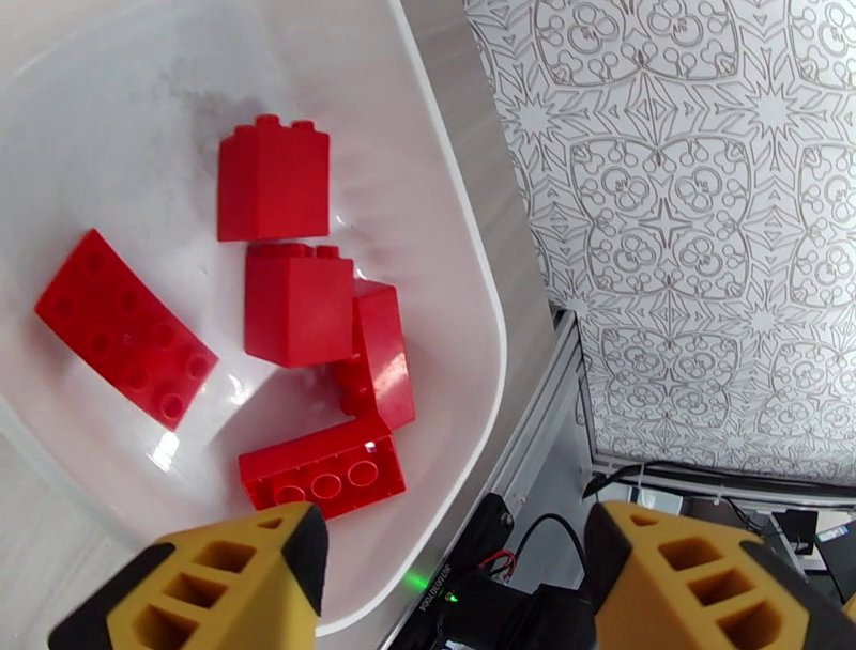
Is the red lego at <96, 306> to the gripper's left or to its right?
Left.
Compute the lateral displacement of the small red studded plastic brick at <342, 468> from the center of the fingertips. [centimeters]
Left: 4 cm.
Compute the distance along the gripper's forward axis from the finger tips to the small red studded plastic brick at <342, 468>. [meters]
0.06 m.
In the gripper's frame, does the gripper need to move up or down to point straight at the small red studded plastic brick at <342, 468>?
Down.
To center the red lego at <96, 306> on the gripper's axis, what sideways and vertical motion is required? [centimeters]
Left: 10 cm / up: 4 cm.
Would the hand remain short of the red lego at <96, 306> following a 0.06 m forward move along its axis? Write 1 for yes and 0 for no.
0
